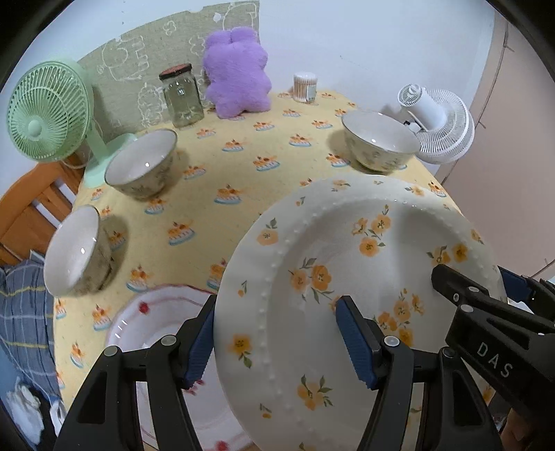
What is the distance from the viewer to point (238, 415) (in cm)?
7.5

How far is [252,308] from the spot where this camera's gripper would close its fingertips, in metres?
0.032

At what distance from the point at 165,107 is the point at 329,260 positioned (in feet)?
1.764

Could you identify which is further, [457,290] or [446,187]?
[446,187]

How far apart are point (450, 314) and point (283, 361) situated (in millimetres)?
123

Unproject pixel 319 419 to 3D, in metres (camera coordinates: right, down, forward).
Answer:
(0.021, 0.095, 0.084)

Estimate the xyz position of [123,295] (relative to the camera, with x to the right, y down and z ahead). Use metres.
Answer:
(-0.196, 0.066, 0.209)

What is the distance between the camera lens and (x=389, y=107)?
1.961 feet

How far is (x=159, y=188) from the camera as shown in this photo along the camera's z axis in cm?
26.3

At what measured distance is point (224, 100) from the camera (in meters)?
0.355

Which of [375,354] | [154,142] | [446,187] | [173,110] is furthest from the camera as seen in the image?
[446,187]

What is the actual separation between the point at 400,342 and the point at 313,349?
5.4 cm

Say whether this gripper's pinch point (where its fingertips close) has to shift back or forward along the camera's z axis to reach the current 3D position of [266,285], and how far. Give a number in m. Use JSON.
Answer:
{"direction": "back", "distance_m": 0.023}

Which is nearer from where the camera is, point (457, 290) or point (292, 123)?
point (457, 290)

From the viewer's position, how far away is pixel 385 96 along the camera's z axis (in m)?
0.552

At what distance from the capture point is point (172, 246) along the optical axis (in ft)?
0.797

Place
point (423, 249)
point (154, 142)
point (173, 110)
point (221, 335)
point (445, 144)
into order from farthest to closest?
point (445, 144), point (173, 110), point (154, 142), point (423, 249), point (221, 335)

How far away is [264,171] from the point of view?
11.97 inches

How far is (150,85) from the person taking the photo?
1.079 ft

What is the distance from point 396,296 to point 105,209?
16.73 inches

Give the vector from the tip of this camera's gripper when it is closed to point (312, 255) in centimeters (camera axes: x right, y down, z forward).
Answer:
(2.0, -2.6, 0.0)

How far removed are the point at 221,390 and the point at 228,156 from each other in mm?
327

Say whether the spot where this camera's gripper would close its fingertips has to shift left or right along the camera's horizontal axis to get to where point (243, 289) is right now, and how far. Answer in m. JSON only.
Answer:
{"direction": "left", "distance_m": 0.018}

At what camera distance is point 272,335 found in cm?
10.0

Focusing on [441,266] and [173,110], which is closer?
[441,266]

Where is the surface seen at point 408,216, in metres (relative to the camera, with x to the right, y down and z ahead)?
(0.095, -0.019, 0.136)

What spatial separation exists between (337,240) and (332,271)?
0.81 inches
